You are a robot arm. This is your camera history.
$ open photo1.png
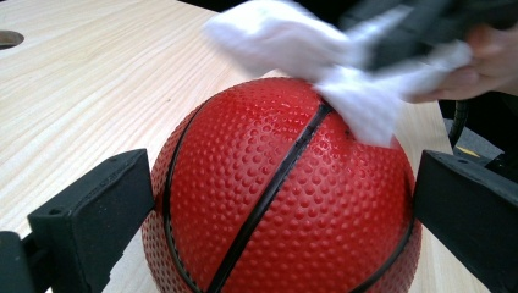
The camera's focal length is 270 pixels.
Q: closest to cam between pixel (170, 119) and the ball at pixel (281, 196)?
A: The ball at pixel (281, 196).
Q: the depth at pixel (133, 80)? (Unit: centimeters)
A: Approximately 28.6 centimetres.
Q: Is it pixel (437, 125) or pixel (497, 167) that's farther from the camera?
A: Pixel (497, 167).
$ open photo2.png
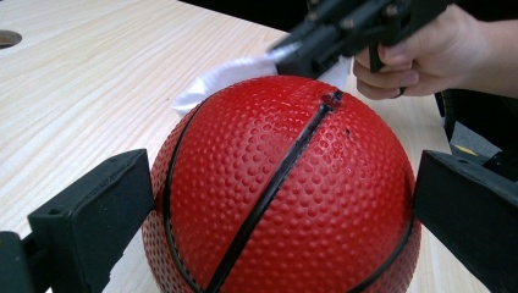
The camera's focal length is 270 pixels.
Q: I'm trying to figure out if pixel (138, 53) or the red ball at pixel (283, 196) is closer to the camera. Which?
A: The red ball at pixel (283, 196).
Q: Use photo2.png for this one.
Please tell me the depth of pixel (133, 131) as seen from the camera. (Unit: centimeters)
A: Approximately 23.6 centimetres.
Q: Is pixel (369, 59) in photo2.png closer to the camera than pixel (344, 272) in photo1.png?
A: No.
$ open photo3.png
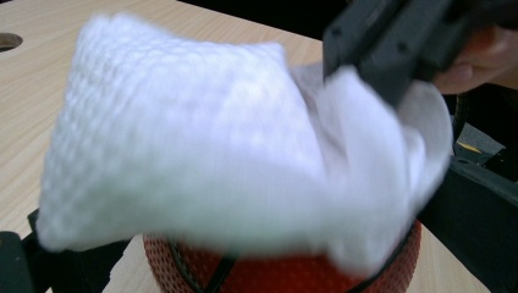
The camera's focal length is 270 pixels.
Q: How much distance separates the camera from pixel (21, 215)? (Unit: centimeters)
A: Approximately 17.2 centimetres.
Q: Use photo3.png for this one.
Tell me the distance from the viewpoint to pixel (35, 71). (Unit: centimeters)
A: Approximately 27.3 centimetres.
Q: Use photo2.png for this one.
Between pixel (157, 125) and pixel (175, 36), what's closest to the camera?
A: Pixel (157, 125).
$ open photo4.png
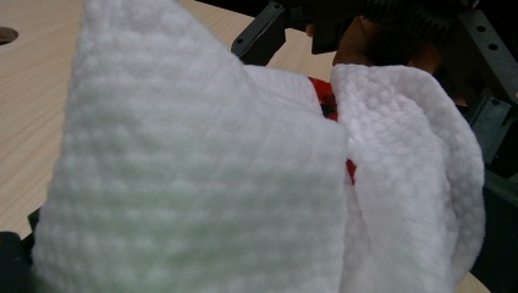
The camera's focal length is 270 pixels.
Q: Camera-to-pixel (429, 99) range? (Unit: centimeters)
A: Approximately 8.0 centimetres.
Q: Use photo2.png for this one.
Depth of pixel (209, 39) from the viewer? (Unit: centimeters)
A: Approximately 37.7 centimetres.
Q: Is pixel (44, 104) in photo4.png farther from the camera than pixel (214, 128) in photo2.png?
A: Yes.
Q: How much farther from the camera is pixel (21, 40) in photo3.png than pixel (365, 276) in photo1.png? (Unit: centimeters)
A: 23.6 centimetres.
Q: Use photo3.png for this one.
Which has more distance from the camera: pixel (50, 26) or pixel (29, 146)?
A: Pixel (50, 26).
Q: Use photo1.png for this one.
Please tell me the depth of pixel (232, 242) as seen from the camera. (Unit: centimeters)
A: Approximately 7.1 centimetres.
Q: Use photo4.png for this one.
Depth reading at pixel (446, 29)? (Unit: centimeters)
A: Approximately 12.1 centimetres.
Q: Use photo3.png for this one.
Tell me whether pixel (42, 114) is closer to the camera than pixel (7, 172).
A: No.
